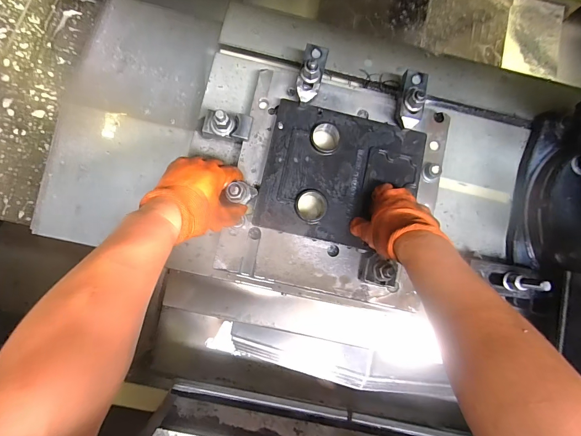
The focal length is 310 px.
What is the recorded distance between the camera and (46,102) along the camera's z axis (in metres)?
0.600

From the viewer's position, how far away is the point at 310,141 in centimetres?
50.6

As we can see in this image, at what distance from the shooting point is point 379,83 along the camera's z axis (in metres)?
0.582

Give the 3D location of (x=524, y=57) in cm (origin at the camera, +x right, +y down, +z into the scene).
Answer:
(90.1, -62.0, 119.3)

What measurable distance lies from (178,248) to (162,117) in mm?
260

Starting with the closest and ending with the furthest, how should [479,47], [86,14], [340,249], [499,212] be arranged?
[340,249] → [499,212] → [86,14] → [479,47]

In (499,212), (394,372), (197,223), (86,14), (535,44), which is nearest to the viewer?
(197,223)

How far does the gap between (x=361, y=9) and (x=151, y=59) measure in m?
0.703

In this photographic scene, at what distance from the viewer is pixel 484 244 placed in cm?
55.7

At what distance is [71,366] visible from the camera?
0.734 ft

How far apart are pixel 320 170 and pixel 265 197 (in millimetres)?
99

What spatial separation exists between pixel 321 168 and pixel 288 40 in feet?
0.904

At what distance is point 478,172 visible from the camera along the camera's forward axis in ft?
1.891

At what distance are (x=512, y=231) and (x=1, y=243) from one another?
139.6 centimetres

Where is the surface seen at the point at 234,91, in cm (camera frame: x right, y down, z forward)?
(-10.2, -22.9, 56.1)

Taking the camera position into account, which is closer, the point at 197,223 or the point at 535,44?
the point at 197,223

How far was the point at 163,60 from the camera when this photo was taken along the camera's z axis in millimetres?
612

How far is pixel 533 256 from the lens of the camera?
1.732ft

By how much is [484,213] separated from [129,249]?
0.571 meters

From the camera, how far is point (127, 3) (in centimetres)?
63.2

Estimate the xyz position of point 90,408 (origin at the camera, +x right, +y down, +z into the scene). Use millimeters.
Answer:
(-145, 138, 224)

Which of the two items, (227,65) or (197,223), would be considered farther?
(227,65)

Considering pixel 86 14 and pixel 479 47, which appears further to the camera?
pixel 479 47
